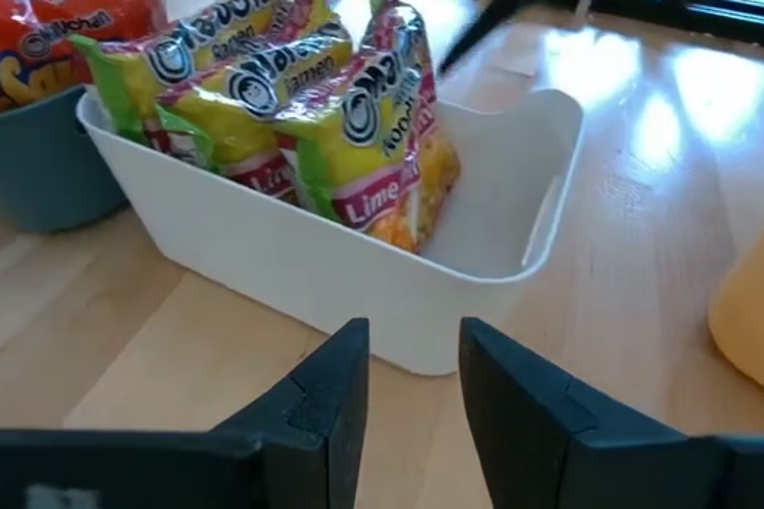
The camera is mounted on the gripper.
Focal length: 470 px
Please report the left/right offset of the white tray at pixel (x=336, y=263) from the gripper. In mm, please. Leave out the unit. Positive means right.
-22
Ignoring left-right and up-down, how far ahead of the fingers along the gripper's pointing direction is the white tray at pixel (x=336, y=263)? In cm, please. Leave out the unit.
7
